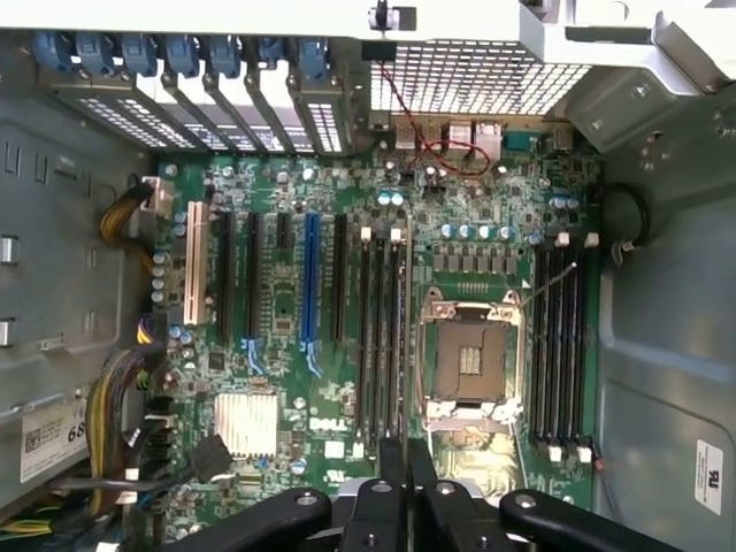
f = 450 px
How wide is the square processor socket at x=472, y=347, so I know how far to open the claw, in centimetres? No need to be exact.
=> Approx. 5 cm.
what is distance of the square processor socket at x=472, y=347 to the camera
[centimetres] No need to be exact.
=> Approx. 33 cm.
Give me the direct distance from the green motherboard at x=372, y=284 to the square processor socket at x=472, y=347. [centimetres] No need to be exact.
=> Approx. 9 cm.
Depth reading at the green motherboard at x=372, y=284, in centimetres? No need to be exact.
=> Approx. 33 cm.
